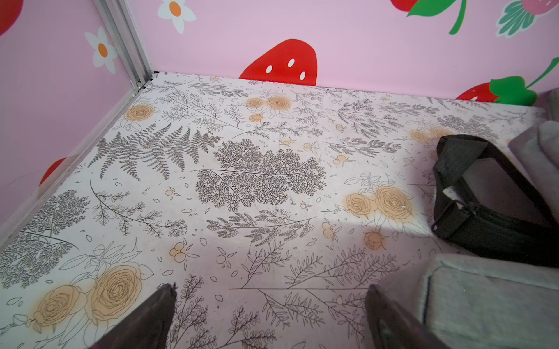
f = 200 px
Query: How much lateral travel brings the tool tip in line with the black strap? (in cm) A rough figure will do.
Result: Right 19 cm.
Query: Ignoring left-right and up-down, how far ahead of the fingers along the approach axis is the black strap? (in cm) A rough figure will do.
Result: About 6 cm.
